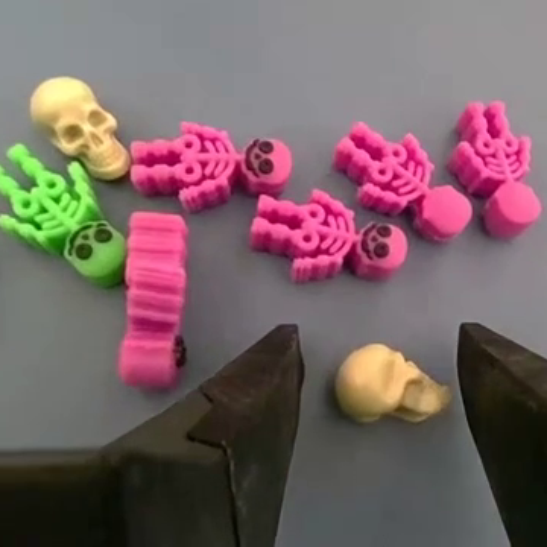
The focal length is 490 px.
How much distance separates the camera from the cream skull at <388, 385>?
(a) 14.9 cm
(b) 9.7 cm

(b) 9.7 cm

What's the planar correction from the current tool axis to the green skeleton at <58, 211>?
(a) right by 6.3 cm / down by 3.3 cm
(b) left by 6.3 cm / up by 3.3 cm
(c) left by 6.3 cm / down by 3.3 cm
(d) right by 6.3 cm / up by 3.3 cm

(b) left by 6.3 cm / up by 3.3 cm

